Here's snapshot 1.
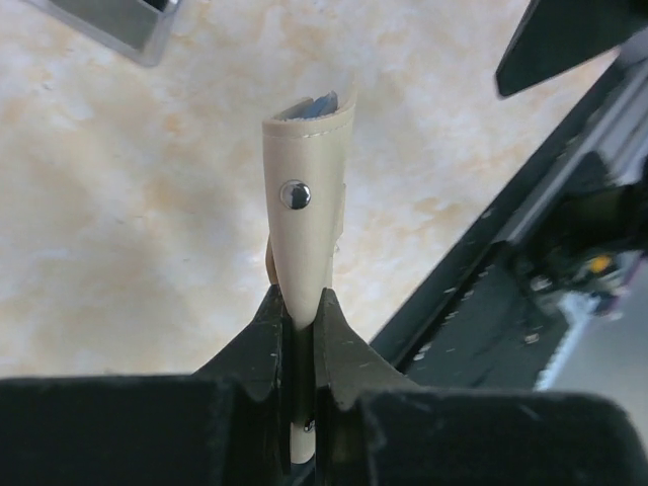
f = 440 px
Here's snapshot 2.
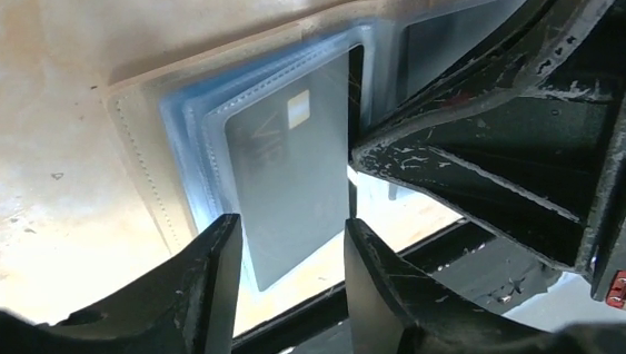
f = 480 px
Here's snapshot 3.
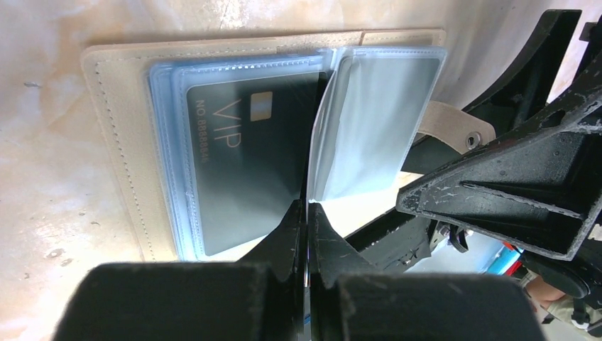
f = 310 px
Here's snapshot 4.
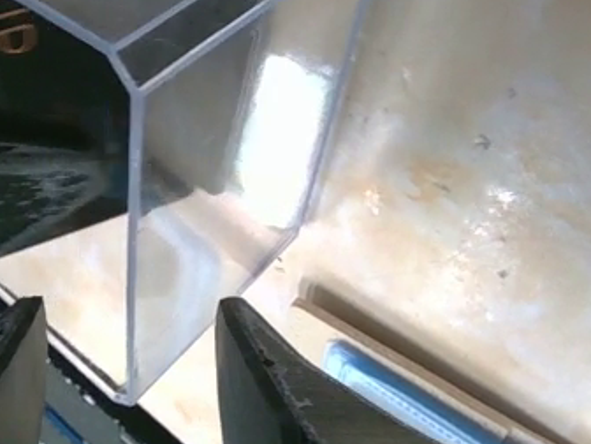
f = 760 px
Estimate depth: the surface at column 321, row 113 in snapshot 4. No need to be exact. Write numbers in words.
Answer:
one hundred sixty-five millimetres
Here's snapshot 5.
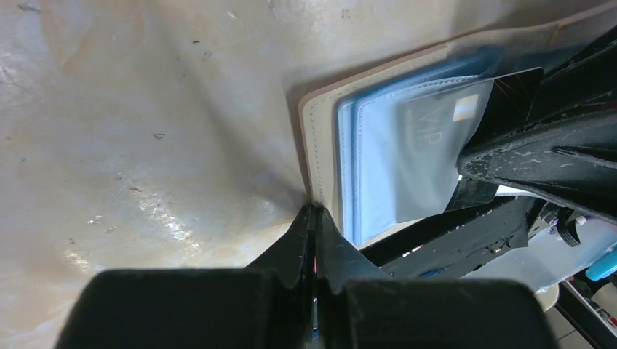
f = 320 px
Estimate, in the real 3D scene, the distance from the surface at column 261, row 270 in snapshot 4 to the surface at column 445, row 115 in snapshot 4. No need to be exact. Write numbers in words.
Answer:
eighty-two millimetres
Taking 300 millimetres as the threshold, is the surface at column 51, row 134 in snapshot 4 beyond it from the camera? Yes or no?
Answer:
no
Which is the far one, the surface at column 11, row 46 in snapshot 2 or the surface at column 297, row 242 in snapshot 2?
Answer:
the surface at column 297, row 242 in snapshot 2
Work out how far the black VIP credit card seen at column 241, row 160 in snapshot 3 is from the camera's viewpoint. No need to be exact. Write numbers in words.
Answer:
one hundred thirty-three millimetres
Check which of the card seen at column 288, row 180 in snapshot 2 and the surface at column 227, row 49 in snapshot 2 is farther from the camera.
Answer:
the card seen at column 288, row 180 in snapshot 2
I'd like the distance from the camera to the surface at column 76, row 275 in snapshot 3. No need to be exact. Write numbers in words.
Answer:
one hundred twenty-five millimetres
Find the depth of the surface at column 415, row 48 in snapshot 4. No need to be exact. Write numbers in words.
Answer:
one hundred forty-two millimetres
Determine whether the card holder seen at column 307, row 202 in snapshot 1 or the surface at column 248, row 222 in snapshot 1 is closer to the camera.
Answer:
the card holder seen at column 307, row 202 in snapshot 1
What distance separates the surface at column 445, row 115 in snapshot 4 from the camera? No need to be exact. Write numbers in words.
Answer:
one hundred forty-six millimetres
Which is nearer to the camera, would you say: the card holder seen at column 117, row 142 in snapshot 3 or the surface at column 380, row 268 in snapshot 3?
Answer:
the card holder seen at column 117, row 142 in snapshot 3
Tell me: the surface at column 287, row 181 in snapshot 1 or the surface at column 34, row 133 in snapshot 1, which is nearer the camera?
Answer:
the surface at column 287, row 181 in snapshot 1
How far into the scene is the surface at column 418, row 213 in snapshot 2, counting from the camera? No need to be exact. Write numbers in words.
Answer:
two hundred forty millimetres
